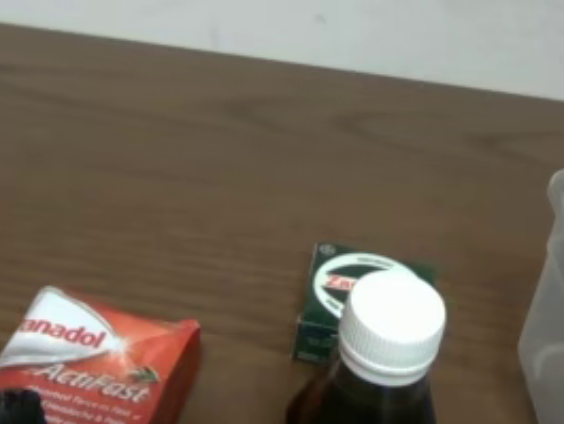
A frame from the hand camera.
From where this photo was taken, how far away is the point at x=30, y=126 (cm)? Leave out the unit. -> 47.5
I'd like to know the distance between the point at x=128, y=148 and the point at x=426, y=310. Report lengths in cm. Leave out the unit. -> 30.9
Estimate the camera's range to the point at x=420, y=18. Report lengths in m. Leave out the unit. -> 0.553
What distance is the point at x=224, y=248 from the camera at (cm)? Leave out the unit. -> 39.0
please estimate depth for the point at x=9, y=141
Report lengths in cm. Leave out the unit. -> 45.7
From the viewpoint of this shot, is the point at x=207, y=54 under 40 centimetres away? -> no
